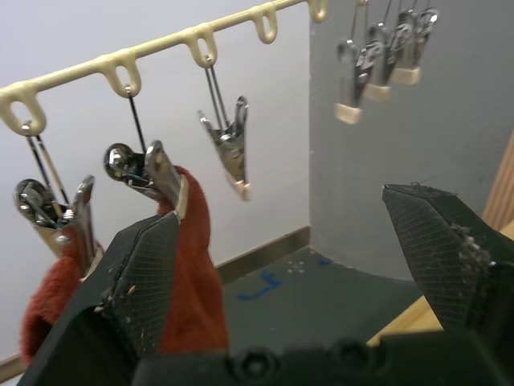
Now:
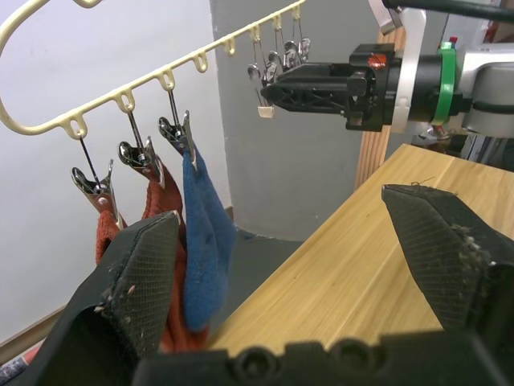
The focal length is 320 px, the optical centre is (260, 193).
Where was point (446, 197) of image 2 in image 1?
on the gripper
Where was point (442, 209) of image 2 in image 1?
on the gripper
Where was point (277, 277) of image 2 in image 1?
hidden
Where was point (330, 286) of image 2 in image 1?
out of view
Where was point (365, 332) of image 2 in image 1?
out of view
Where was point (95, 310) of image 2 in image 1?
on the gripper
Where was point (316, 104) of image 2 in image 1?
moved
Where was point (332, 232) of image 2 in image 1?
hidden
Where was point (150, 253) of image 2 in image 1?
on the gripper
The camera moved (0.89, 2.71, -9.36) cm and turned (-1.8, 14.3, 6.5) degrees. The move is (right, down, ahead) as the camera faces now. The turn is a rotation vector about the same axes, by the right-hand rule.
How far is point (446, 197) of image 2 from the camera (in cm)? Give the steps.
In image 1: it moves with the camera, so can't triangulate
Estimated depth ≈ 8.1 cm
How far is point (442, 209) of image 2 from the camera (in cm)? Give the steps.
In image 1: it moves with the camera, so can't triangulate
Estimated depth ≈ 7.6 cm
